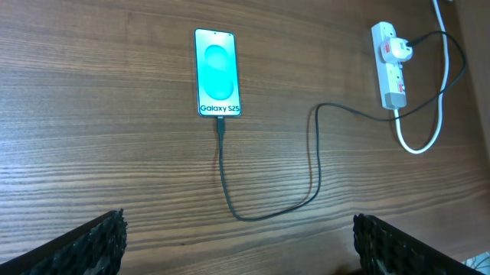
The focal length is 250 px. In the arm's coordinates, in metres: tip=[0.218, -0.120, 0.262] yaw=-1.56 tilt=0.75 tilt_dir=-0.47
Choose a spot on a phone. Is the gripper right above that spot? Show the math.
Phone: pixel (217, 64)
Where the gripper would land: (165, 196)
Gap right in the image ≈ 0.064 m
Gap up in the image ≈ 0.209 m
Image right, in the arm's axes = (cos(yaw), sin(yaw)) = (cos(-1.56), sin(-1.56)) = (0.011, -1.000)
Image up, in the arm's axes = (-sin(yaw), cos(yaw)) = (1.000, 0.011)
Move = gap right · image right + gap up · image up = 0.064 · (0.011, -1.000) + 0.209 · (1.000, 0.011) = (0.210, -0.062) m
Goal = tip + move = (0.218, -0.120) + (0.210, -0.062) = (0.428, -0.182) m
Length of the move = √(0.210² + (-0.062)²) = 0.219 m
Lined up (within 0.02 m)? 0.219 ≥ 0.02, so no
